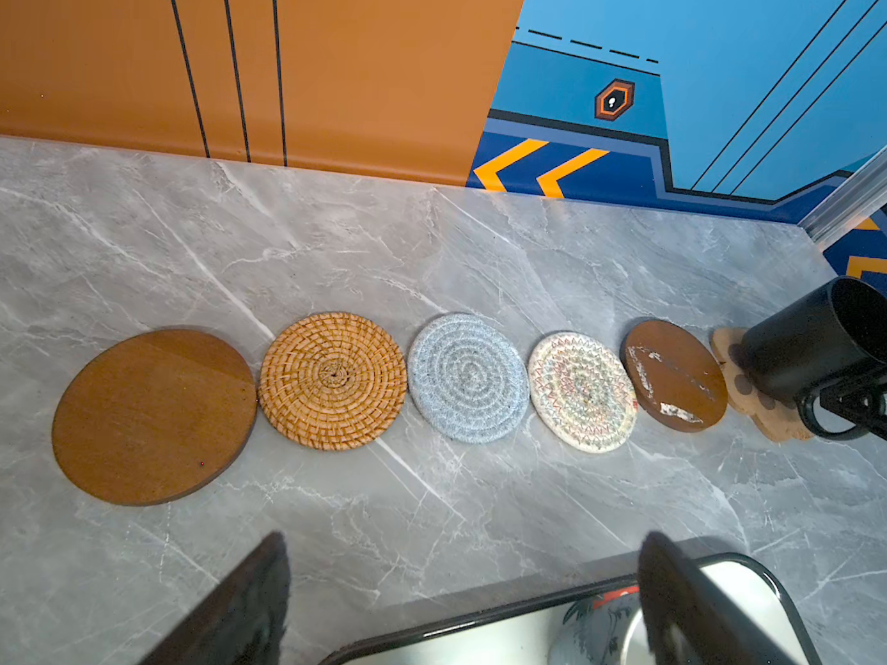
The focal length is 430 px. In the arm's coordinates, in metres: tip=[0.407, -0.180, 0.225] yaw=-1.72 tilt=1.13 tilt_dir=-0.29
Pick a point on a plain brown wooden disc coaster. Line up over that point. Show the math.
Plain brown wooden disc coaster: pixel (155, 412)
Going straight down, the gripper lands at: (360, 625)
Offset right in the image ≈ -0.144 m
Offset up in the image ≈ 0.104 m
Image right, in the arm's axes = (cos(yaw), sin(yaw)) = (cos(-1.72), sin(-1.72)) = (-0.149, -0.989)
Image up, in the arm's axes = (-sin(yaw), cos(yaw)) = (0.989, -0.149)
Move = offset right × image right + offset up × image up = -0.144 × (-0.149, -0.989) + 0.104 × (0.989, -0.149) = (0.124, 0.127) m
Target = tip + move = (0.407, -0.180) + (0.124, 0.127) = (0.531, -0.053) m
Distance to move = √(0.124² + 0.127²) = 0.177 m
Lined up before the move (within 0.02 m)? 0.177 ≥ 0.02, so no
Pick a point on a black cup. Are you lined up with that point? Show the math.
Black cup: pixel (841, 332)
Going straight down, the gripper lands at: (360, 625)
Offset right in the image ≈ 0.352 m
Offset up in the image ≈ 0.181 m
Image right, in the arm's axes = (cos(yaw), sin(yaw)) = (cos(-1.72), sin(-1.72)) = (-0.149, -0.989)
Image up, in the arm's axes = (-sin(yaw), cos(yaw)) = (0.989, -0.149)
Move = offset right × image right + offset up × image up = 0.352 × (-0.149, -0.989) + 0.181 × (0.989, -0.149) = (0.127, -0.375) m
Target = tip + move = (0.407, -0.180) + (0.127, -0.375) = (0.534, -0.555) m
Distance to move = √(0.127² + (-0.375)²) = 0.396 m
Lined up (within 0.02 m)? 0.396 ≥ 0.02, so no
